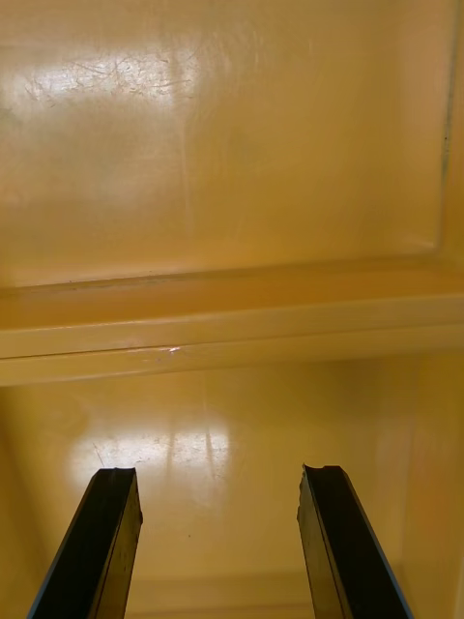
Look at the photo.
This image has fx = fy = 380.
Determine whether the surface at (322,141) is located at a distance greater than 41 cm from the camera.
no

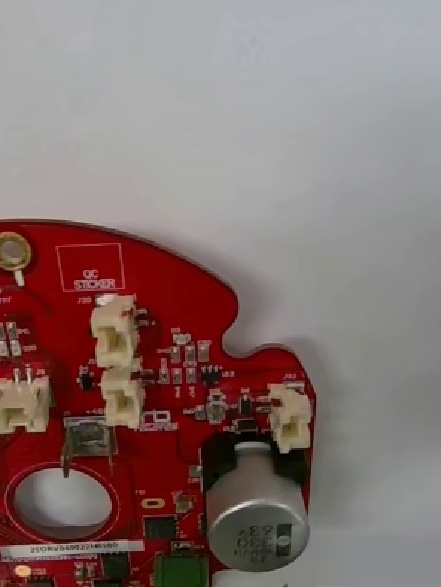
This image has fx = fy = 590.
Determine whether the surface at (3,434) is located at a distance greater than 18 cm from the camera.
no

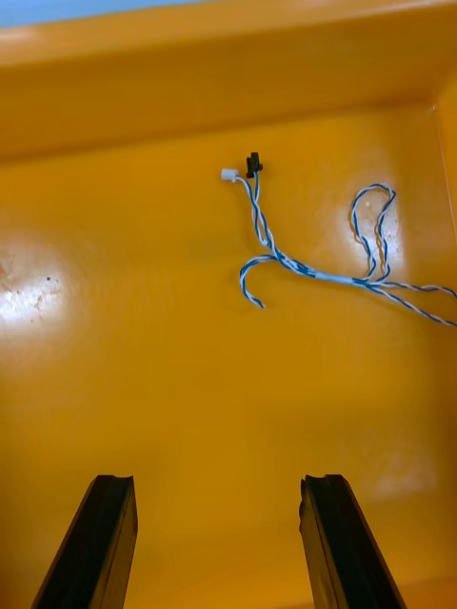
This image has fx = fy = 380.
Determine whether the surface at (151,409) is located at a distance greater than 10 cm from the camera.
yes

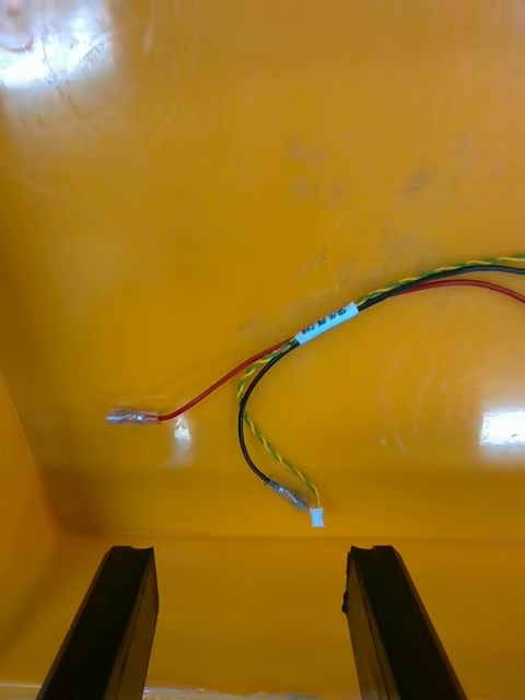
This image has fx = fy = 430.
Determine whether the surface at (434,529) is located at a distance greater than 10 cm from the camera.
yes

